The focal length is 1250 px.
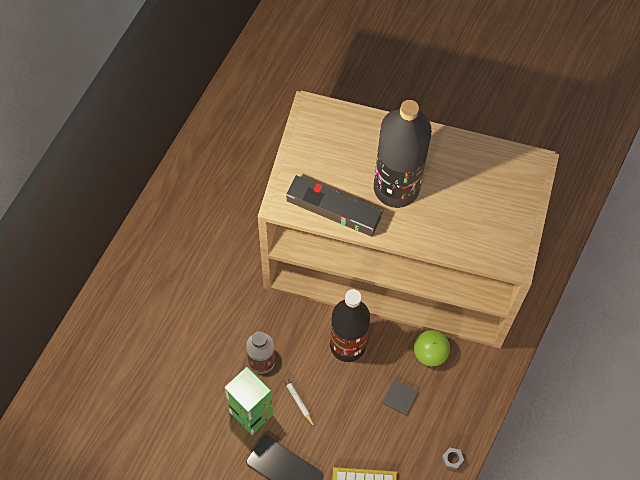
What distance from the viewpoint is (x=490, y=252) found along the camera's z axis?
231.5cm

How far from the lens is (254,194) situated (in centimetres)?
277.9

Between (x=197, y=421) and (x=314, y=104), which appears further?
(x=197, y=421)

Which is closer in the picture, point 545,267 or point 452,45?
point 545,267

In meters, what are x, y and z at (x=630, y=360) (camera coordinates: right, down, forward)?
(0.897, 0.348, 3.622)

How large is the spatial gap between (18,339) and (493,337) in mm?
975

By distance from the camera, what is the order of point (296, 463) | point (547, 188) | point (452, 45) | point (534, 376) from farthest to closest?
point (534, 376) > point (452, 45) > point (296, 463) > point (547, 188)

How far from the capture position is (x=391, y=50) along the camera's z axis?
2.924 meters

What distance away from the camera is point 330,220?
2.335 meters

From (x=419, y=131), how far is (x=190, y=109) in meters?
0.867

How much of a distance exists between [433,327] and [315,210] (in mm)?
474

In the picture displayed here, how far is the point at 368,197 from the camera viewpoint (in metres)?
2.354

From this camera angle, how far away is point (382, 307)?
2.666m

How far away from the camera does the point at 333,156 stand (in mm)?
2385

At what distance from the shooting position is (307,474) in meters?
2.536

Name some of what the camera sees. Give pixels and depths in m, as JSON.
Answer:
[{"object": "nut", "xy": [457, 454], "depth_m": 2.549}]

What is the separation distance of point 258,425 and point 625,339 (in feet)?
4.890

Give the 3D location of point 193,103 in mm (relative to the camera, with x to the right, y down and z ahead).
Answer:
(-286, -309, 2840)
